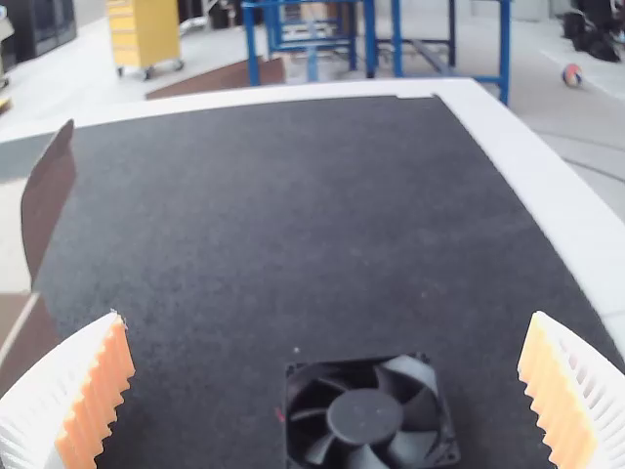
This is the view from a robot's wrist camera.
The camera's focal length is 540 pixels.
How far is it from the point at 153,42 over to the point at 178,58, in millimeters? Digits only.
362
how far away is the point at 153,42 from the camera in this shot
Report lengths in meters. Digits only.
4.707
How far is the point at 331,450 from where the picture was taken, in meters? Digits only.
0.273
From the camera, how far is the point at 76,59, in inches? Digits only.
246.1
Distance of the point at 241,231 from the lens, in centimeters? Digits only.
54.8
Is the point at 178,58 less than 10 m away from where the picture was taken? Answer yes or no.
Yes
